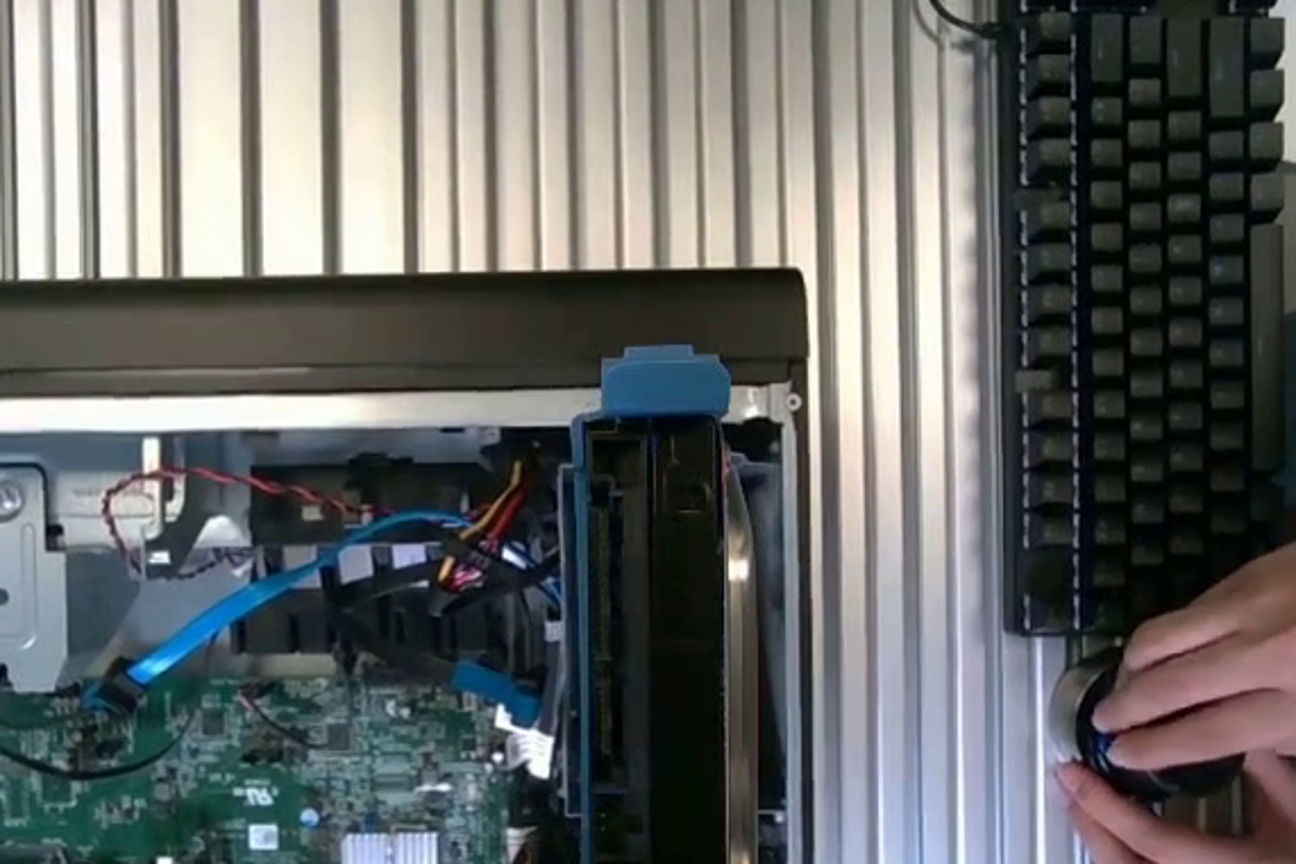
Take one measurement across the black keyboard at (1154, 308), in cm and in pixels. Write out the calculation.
True size ≈ 12.2 cm
Edge pixels: (1006, 308), (1281, 308)
Size in pixels = 1281 - 1006 = 275 px
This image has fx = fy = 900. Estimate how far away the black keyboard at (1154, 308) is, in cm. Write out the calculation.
Depth = focal length · true size / size in pixels = 900 · 12.2 / 275 = 39.9 cm
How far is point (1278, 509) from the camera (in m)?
0.407
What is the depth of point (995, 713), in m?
0.442
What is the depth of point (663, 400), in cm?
12.6
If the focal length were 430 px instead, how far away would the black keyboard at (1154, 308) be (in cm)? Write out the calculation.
Depth = focal length · true size / size in pixels = 430 · 12.2 / 275 = 19.1 cm
